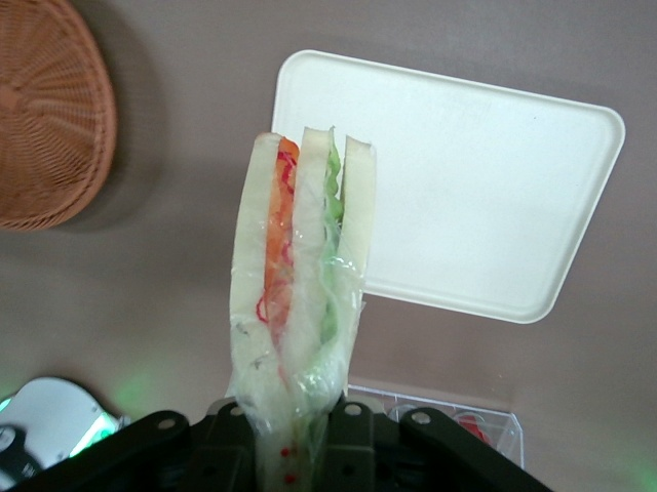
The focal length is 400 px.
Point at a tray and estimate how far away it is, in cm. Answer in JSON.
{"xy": [492, 195], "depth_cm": 46.4}
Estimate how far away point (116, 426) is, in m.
0.616
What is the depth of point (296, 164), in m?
0.166
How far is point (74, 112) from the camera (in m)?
0.457
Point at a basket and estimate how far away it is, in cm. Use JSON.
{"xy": [50, 123], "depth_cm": 46.3}
